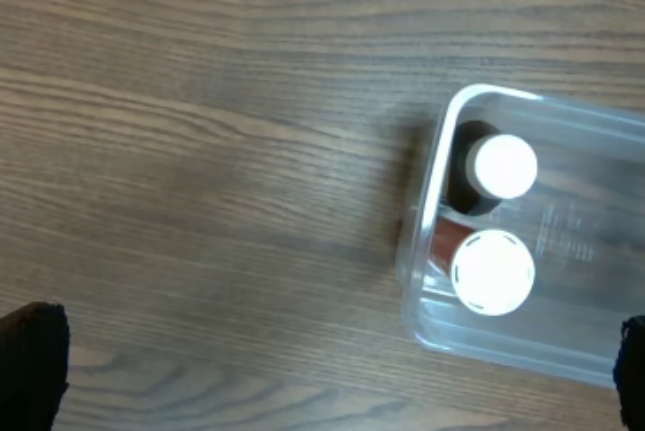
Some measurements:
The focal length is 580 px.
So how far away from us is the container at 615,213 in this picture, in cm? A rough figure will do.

~38 cm

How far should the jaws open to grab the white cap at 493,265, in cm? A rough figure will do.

~3 cm

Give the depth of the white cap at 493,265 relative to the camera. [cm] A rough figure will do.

~23 cm

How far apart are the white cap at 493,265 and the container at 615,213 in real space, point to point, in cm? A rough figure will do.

~20 cm

